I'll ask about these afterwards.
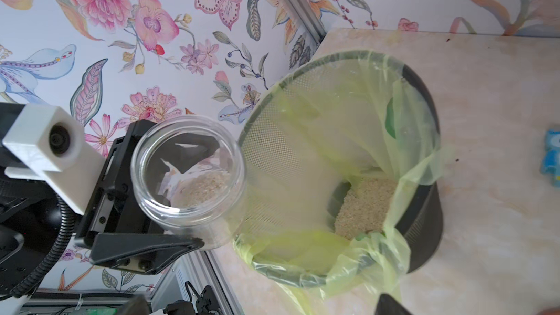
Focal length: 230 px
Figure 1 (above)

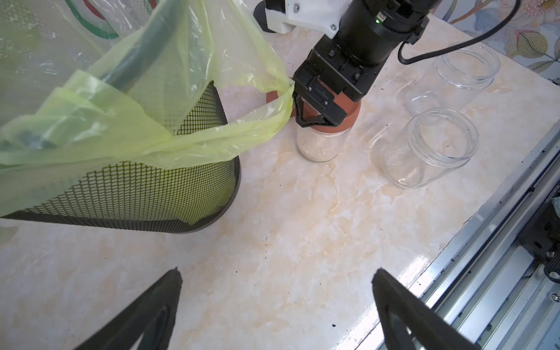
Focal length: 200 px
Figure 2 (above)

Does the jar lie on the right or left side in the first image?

left

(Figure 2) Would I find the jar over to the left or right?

right

